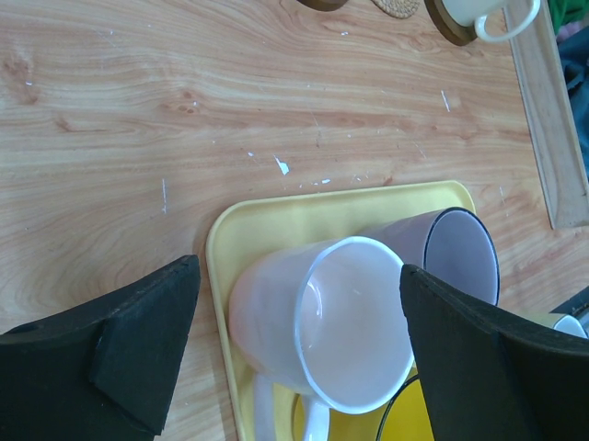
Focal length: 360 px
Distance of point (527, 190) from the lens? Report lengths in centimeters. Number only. 50.8
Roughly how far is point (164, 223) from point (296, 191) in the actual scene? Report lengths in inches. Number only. 4.1
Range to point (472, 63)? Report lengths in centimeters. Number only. 47.0
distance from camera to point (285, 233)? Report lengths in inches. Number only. 10.5
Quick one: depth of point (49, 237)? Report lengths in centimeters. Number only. 18.9
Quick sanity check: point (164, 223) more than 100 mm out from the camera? yes
